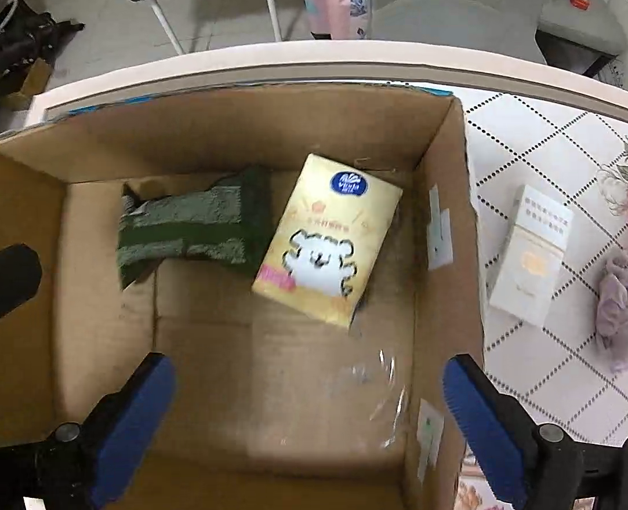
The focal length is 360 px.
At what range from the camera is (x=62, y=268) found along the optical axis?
279 mm

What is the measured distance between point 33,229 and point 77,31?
1.711 m

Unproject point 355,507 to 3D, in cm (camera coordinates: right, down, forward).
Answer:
(2.9, 17.3, 19.9)

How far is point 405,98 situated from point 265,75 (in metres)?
0.175

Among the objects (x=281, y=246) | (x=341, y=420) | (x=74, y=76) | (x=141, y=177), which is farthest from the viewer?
(x=74, y=76)

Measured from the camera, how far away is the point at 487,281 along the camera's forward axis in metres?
0.261

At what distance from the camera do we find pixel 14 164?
21.9cm

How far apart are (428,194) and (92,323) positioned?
0.966ft

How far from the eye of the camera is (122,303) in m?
0.271

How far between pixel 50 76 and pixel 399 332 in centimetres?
185.4

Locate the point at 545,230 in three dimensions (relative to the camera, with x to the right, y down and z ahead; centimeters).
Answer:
(18.9, -2.0, 24.8)

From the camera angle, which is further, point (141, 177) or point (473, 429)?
point (141, 177)

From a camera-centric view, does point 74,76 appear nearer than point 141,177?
No

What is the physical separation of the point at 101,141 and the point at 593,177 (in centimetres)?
42.2

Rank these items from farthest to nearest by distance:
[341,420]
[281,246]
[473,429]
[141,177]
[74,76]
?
[74,76] > [141,177] > [341,420] > [281,246] > [473,429]

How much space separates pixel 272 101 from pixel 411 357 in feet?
0.645

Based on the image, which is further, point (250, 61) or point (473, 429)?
point (250, 61)

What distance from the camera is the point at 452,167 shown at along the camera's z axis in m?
0.175

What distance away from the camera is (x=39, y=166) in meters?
0.239

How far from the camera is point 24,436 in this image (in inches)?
8.32

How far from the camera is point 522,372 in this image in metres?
0.250

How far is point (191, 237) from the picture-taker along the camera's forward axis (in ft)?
0.763

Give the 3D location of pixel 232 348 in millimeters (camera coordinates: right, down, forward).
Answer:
(-62, 71, 262)
